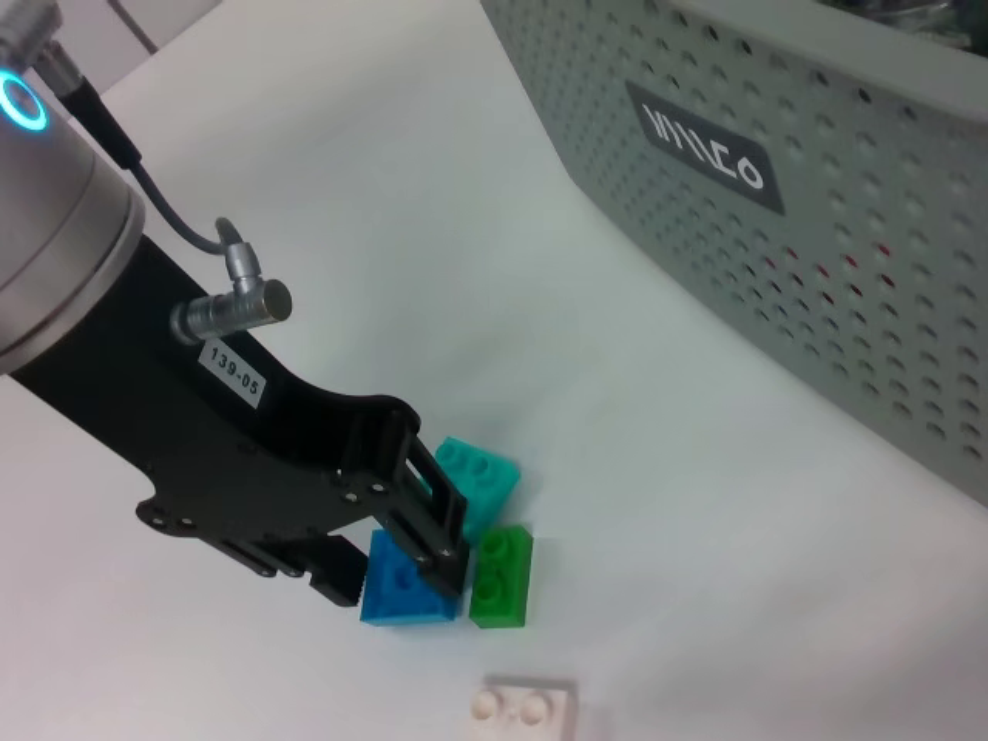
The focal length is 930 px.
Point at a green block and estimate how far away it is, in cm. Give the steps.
Position in the image: (502, 576)
Endpoints: (497, 627), (506, 527)
Apparent size = √((506 − 497)² + (627 − 527)²) = 100 px
Actual size ≈ 3.2 cm
Distance from the camera = focal length × actual size ÷ apparent size = 930 × 3.2 ÷ 100 = 29.8 cm
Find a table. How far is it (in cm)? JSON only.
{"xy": [311, 186], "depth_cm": 48.9}
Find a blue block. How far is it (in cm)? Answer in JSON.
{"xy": [405, 584], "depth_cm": 30.7}
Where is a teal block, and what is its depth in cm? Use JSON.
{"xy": [476, 480], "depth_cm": 32.3}
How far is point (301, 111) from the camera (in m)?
0.537
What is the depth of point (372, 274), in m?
0.426
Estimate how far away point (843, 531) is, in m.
0.269
